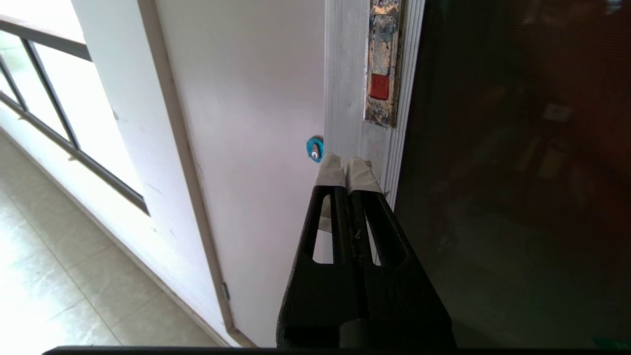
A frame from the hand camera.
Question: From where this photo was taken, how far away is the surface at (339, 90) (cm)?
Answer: 21.5cm.

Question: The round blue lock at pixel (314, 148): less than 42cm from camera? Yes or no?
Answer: No.

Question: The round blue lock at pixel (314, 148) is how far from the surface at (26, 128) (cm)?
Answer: 305.1cm.

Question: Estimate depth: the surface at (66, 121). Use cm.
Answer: 194.7cm.

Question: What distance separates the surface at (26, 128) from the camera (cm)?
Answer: 253.6cm.

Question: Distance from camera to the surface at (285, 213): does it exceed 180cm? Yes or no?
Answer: No.

